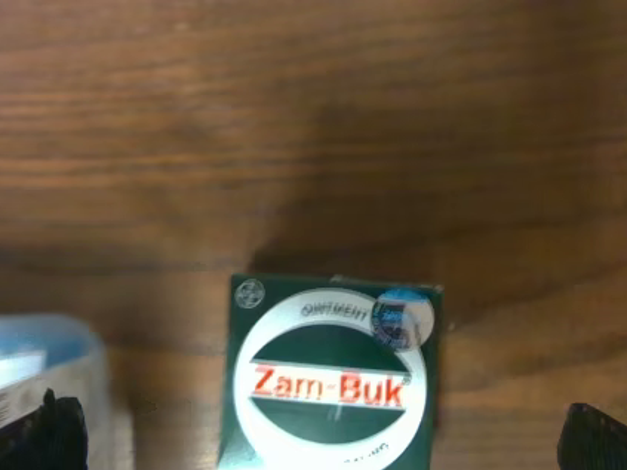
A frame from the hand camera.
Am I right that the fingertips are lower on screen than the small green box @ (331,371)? Yes.
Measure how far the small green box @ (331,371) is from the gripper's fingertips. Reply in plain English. The gap between the jaw tips and the small green box @ (331,371) is about 2 in.
